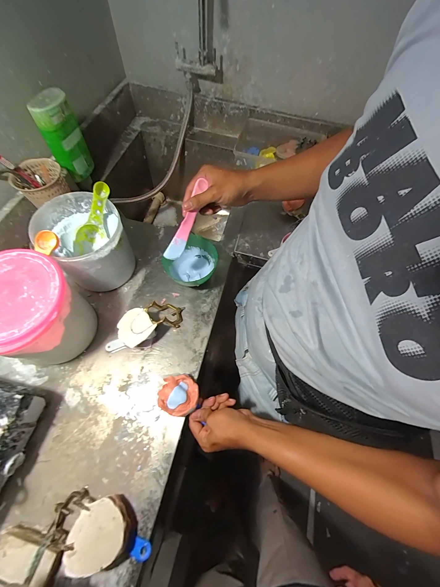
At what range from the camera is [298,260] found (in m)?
0.312

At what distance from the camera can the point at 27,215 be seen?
21.72 inches

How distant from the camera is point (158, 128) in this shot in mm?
826

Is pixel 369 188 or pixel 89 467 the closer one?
pixel 369 188

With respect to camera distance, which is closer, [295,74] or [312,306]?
[312,306]

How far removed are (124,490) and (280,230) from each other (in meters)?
0.663

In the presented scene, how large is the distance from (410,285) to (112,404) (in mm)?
498

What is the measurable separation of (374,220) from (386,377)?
142 millimetres

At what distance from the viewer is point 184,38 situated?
677 millimetres

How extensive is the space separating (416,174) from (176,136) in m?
0.852

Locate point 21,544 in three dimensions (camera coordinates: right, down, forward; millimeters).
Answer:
(-293, 369, 345)

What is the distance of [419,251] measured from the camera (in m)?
0.174

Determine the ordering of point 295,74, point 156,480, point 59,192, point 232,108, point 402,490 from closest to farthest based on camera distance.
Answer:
point 402,490
point 156,480
point 59,192
point 295,74
point 232,108

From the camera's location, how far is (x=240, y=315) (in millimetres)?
584

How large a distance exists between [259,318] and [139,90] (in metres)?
0.881

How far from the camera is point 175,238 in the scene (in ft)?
1.484

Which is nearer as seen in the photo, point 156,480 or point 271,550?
point 156,480

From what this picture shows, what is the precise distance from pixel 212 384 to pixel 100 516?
0.864m

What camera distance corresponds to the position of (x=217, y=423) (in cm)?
40.1

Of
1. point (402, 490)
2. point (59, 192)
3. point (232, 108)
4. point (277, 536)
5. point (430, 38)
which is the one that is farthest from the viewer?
point (232, 108)

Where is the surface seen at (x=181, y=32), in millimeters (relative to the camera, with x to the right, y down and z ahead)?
(-112, -754, 675)

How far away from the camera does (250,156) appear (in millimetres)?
711

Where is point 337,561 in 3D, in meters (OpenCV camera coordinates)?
(0.485, 1.103, 0.963)
